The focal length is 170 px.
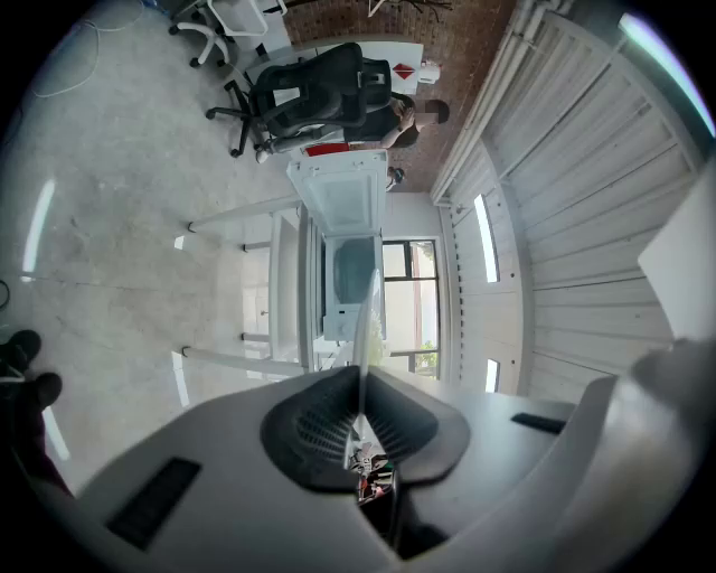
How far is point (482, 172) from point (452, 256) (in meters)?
1.634

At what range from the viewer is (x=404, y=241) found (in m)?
3.466

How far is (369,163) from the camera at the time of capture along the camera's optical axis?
0.323 m

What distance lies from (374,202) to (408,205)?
3410mm

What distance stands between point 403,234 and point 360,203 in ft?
10.118

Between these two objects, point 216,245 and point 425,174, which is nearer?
point 216,245

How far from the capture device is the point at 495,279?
1607mm

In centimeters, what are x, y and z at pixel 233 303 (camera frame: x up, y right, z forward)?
(-13.9, -91.7, 105.7)

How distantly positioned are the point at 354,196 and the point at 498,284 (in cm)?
245.0

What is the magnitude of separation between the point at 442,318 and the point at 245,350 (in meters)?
3.291

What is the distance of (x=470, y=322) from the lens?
104.18 inches

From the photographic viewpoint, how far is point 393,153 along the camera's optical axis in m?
2.356

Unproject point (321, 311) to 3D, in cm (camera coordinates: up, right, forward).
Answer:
(-9.6, -13.4, 58.7)

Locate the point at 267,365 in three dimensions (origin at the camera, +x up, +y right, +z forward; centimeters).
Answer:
(-30.4, -34.4, 55.4)

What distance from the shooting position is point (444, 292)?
3.163 meters

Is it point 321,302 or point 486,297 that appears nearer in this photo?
point 321,302

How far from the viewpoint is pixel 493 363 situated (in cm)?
155.3

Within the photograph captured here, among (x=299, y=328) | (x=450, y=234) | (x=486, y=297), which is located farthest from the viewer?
(x=450, y=234)

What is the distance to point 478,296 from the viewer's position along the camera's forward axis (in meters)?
2.422

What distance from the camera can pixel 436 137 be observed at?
6.281 ft

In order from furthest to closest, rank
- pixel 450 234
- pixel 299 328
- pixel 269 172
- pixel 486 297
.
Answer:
pixel 450 234 → pixel 486 297 → pixel 269 172 → pixel 299 328

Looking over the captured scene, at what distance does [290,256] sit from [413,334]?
313.8 cm

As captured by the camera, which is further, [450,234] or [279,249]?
[450,234]
